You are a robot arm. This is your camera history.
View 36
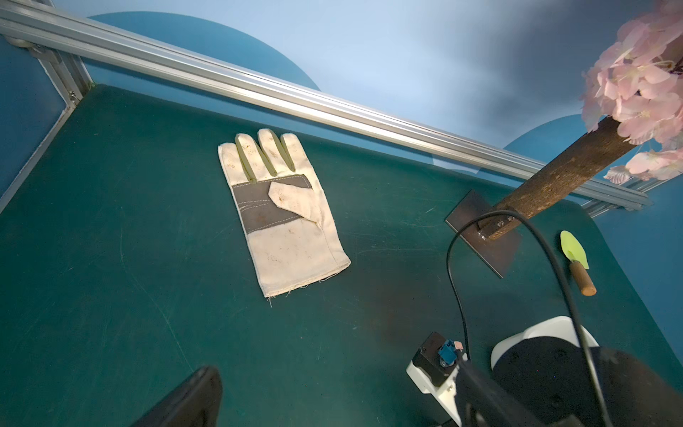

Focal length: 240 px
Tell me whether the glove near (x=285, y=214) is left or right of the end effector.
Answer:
Left.
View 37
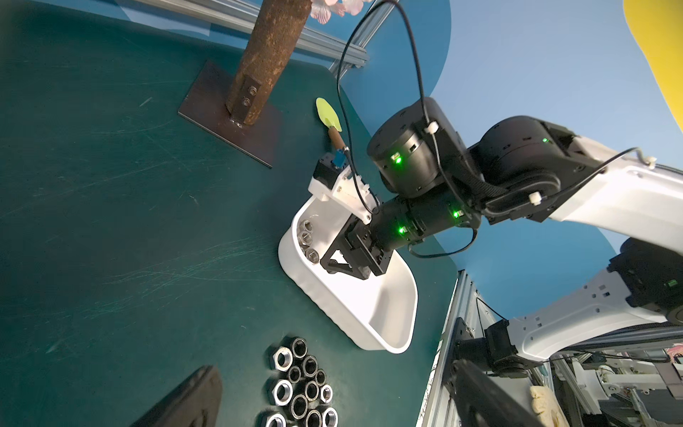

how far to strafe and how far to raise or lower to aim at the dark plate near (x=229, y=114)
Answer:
6 inches to the left and 3 inches up.
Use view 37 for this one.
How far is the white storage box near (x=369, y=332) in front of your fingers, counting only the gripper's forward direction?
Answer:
About 6 inches.
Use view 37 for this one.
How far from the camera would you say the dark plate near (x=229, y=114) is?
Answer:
About 14 inches.
